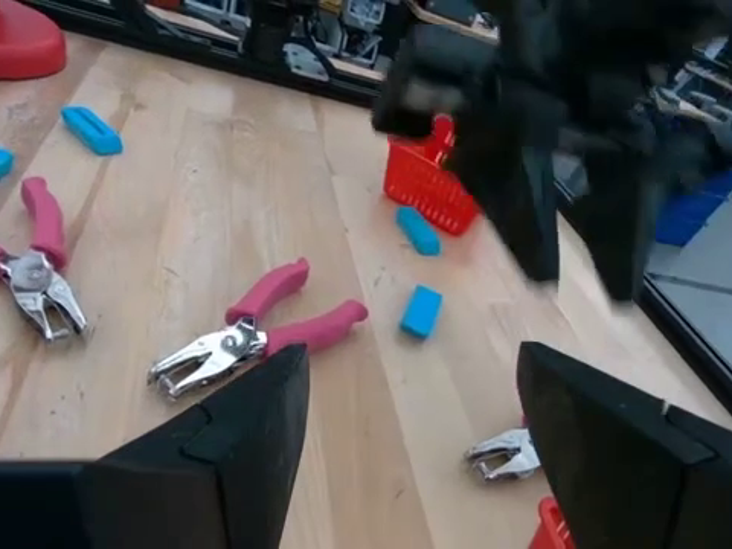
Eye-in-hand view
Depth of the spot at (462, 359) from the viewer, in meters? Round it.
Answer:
0.34 m
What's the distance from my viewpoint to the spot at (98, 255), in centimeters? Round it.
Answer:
30 cm
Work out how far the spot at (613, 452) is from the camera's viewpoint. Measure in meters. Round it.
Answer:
0.07 m
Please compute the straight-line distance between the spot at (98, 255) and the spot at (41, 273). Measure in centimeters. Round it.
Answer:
5 cm
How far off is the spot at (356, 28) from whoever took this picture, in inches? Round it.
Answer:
84 in
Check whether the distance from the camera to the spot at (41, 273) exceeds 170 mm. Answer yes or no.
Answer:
Yes
